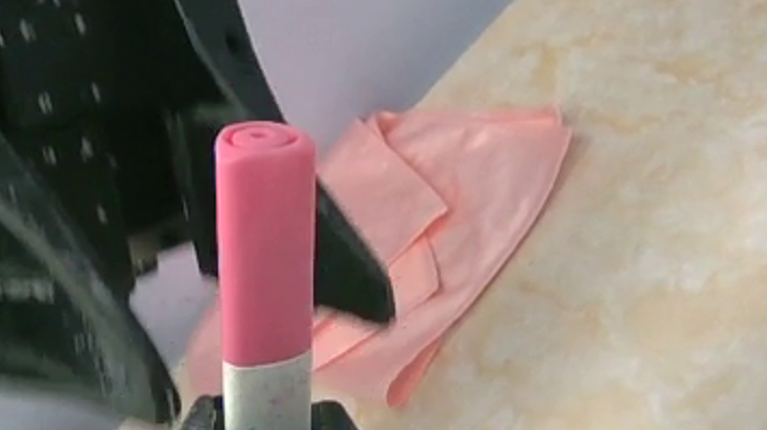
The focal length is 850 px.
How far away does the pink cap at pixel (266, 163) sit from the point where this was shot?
99 mm.
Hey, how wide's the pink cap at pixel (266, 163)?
12 mm.
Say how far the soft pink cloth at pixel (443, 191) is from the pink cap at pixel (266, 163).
548 mm.
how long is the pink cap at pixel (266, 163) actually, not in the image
32 mm.
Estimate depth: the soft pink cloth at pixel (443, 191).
631 mm.
